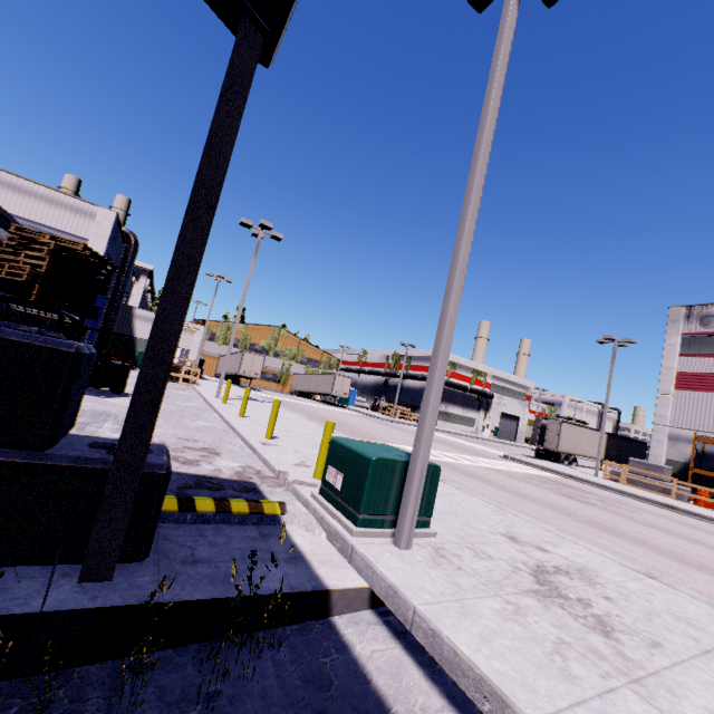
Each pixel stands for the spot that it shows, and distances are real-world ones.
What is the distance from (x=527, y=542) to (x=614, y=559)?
163cm

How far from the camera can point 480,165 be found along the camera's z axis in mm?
5262

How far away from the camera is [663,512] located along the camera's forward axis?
53.3 feet

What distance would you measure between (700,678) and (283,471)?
244 inches

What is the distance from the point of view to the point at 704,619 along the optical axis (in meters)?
4.66

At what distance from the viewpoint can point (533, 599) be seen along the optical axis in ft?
13.6

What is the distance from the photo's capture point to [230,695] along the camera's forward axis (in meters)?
2.75

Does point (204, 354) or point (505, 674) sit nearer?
point (505, 674)

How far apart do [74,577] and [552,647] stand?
4325 mm

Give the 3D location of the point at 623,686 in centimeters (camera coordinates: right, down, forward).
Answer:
(219, 271, 294)

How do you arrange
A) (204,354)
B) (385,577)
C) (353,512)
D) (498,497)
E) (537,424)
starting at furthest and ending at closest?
(204,354), (537,424), (498,497), (353,512), (385,577)

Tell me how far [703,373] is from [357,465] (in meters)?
34.8

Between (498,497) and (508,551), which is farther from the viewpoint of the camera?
(498,497)

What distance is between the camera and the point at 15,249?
10.7 metres

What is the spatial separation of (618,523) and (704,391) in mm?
24393

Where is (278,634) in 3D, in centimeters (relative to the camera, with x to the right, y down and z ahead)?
(-76, 269, 347)

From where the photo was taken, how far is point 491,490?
39.5 feet

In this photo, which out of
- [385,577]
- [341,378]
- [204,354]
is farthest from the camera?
[204,354]

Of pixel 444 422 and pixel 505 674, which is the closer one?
pixel 505 674

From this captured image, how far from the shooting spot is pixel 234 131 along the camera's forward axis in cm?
361

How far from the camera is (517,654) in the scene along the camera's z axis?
10.0ft

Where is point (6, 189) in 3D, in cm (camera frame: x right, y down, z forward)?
(-2058, -985, 2094)

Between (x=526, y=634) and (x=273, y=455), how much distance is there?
20.7 feet
